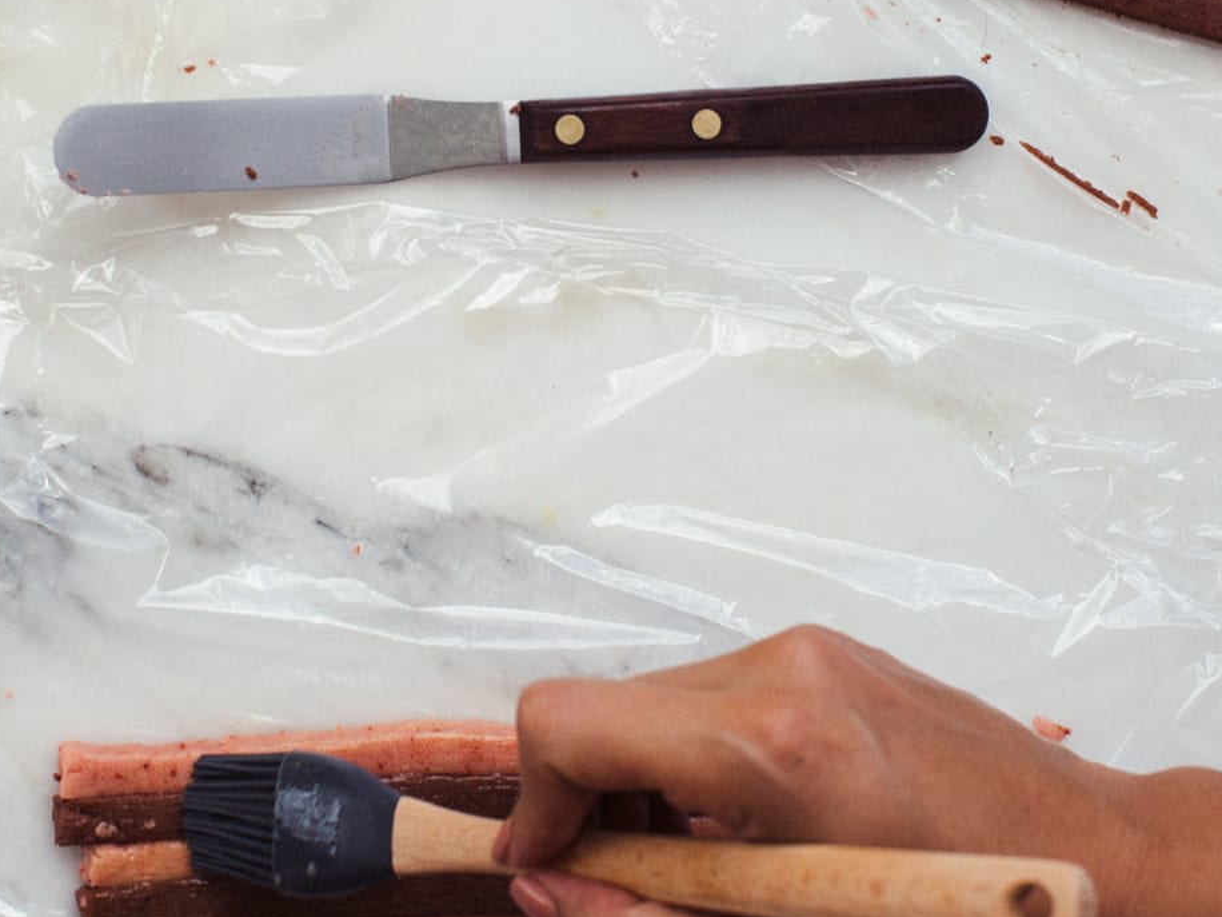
* **the offset spatula seen at (496, 132) distance from viewpoint:** 55 centimeters.
* **real length of the offset spatula seen at (496, 132):** 22 centimeters.
* **dist the offset spatula seen at (496, 132) to the pastry brush seen at (723, 878):** 20 centimeters.
